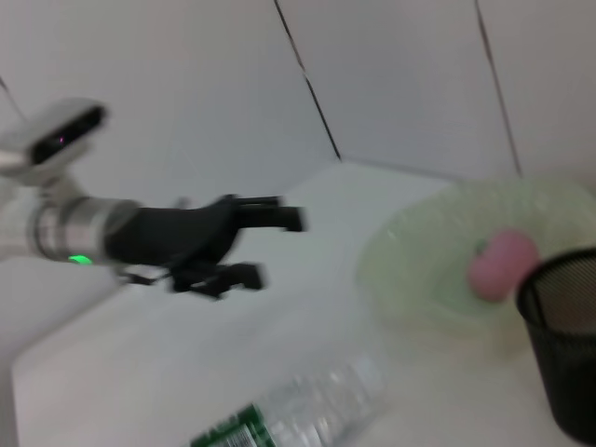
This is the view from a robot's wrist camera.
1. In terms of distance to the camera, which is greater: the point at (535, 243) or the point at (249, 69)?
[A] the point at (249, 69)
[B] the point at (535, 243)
[A]
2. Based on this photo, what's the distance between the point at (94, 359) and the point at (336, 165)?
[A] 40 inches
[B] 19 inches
[B]
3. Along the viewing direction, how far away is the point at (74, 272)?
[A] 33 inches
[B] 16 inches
[A]
